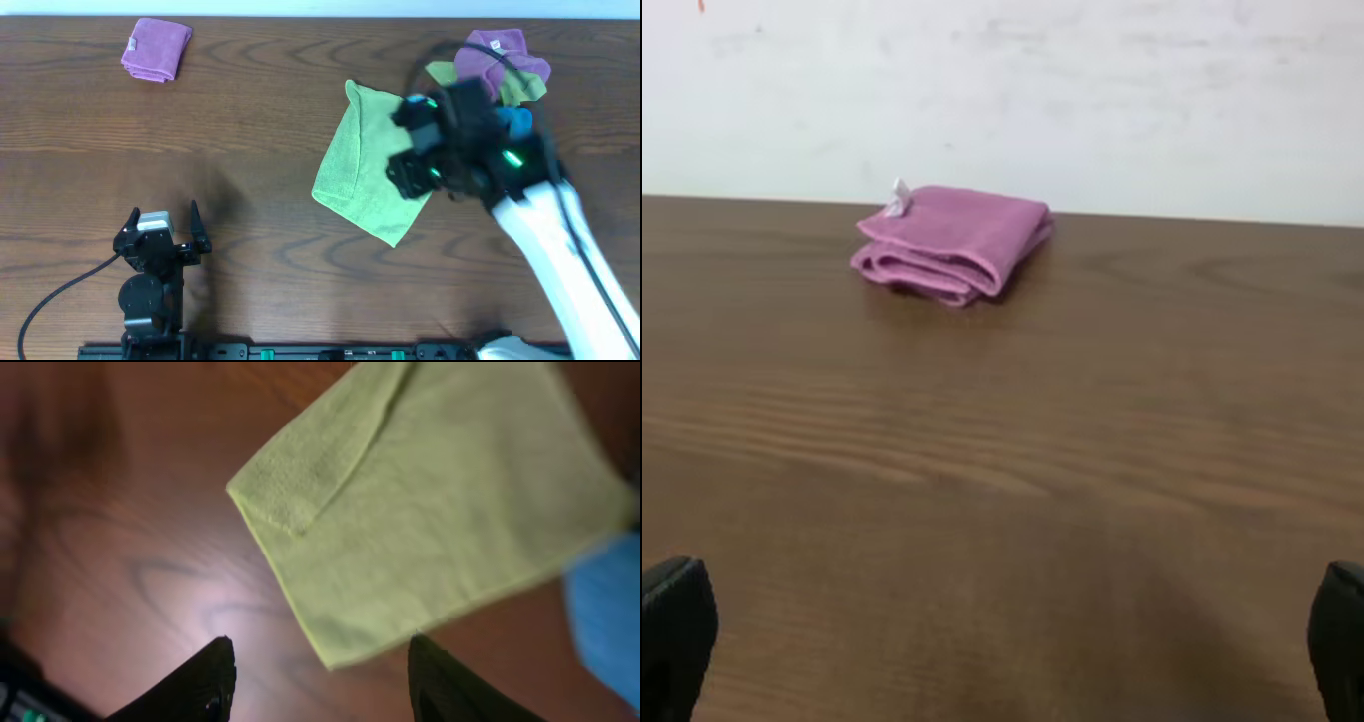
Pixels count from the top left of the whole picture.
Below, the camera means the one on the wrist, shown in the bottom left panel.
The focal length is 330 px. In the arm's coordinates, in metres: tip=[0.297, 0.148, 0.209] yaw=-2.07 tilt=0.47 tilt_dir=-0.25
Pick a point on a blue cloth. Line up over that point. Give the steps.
Blue cloth: pixel (606, 616)
Going straight down, the gripper lands at: (347, 584)
Gap right in the image ≈ 0.204 m
Gap up in the image ≈ -0.019 m
Image right, in the arm's axes = (cos(yaw), sin(yaw)) = (cos(-2.07), sin(-2.07)) = (-0.479, -0.878)
Image up, in the arm's axes = (-sin(yaw), cos(yaw)) = (0.878, -0.479)
Move = gap right * image right + gap up * image up = 0.204 * (-0.479, -0.878) + (-0.019) * (0.878, -0.479) = (-0.114, -0.170) m
Goal = tip + move = (0.297, 0.148) + (-0.114, -0.170) = (0.183, -0.022) m
Length of the move = sqrt((-0.114)^2 + (-0.170)^2) = 0.205 m
Already lined up (within 0.02 m)? 0.205 >= 0.02, so no
